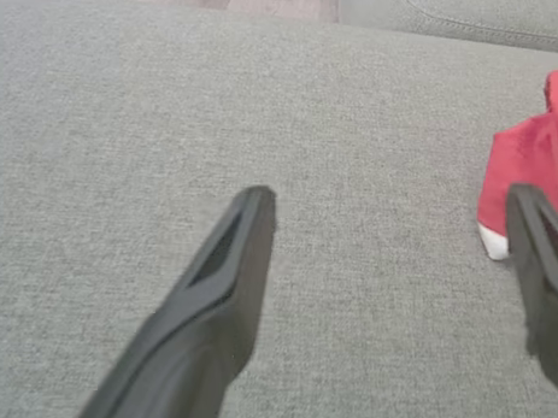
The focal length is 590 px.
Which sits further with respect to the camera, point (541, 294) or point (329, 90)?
point (329, 90)

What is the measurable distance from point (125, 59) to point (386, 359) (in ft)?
0.785

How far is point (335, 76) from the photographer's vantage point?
35.0 cm

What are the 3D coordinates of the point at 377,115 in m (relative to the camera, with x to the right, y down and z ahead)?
(0.054, -0.051, 0.312)

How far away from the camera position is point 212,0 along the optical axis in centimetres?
144.5

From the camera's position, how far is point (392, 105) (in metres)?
0.323

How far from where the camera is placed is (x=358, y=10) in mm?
784

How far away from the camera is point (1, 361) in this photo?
198mm

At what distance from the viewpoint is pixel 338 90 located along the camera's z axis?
1.093 feet

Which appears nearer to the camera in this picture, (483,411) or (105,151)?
(483,411)

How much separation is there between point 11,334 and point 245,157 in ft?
0.386

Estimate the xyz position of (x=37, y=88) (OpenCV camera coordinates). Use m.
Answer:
(-0.120, -0.062, 0.317)

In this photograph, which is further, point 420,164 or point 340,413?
point 420,164

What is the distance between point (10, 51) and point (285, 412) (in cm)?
27.3

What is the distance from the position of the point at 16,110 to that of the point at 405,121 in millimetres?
191

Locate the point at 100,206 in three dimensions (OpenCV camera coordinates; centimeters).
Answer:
(-6.9, -0.2, 24.9)

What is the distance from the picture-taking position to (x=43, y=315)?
0.211 m

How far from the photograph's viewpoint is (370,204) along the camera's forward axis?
25.5cm

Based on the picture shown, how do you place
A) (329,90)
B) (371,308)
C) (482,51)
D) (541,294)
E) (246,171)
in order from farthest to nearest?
(482,51), (329,90), (246,171), (371,308), (541,294)

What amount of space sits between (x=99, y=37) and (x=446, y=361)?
29.2cm

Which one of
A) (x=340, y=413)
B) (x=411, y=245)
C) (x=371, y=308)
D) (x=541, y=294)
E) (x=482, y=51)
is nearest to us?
(x=541, y=294)

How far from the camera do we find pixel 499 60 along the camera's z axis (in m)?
0.403

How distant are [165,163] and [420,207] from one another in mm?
113
